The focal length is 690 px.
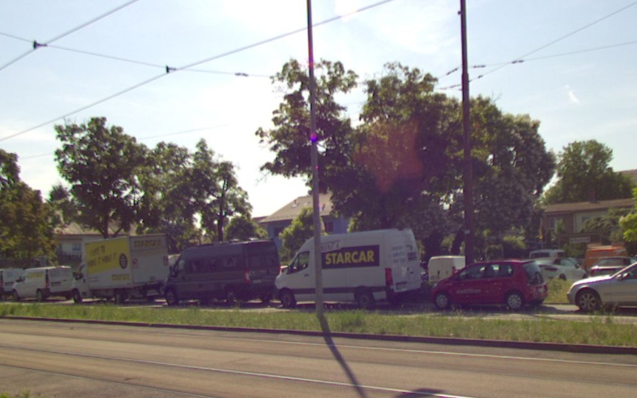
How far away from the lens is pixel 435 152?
82.5 feet

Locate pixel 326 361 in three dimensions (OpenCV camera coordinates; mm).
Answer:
(126, 2510, 10684)

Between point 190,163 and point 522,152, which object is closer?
point 190,163

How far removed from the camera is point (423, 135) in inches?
1003

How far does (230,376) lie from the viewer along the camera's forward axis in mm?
9741

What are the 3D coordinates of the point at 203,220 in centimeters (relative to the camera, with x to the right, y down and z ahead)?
(-558, 108, 3362)

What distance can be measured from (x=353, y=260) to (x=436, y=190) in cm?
622

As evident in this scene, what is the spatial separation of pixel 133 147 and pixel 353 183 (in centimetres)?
1669

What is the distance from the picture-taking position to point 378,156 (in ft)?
86.1

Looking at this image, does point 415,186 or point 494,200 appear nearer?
point 415,186

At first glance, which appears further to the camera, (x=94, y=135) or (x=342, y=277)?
(x=94, y=135)

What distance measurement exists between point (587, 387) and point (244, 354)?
20.9 feet

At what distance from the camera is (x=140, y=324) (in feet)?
60.5

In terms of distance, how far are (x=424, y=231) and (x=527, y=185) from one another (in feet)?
28.8

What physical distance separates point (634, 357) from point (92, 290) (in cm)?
2943

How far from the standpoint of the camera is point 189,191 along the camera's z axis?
3087 cm

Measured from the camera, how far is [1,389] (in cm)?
936

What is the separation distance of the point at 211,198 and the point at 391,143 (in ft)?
32.2

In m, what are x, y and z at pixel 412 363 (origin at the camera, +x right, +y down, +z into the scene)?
(1.43, 2.42, 10.20)

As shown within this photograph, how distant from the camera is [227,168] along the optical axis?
31.1 metres

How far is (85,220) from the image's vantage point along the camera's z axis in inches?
1519

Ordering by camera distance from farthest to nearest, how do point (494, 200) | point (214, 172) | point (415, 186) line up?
1. point (494, 200)
2. point (214, 172)
3. point (415, 186)

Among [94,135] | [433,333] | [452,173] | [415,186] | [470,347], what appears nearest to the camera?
[470,347]
